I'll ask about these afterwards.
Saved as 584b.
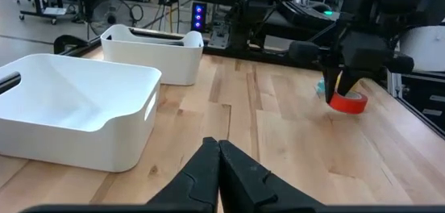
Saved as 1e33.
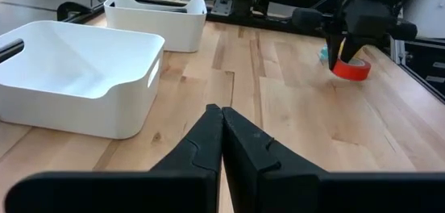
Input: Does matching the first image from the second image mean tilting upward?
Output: yes
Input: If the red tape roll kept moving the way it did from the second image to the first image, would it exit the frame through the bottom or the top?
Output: the bottom
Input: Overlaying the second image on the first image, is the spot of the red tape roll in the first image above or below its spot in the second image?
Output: below
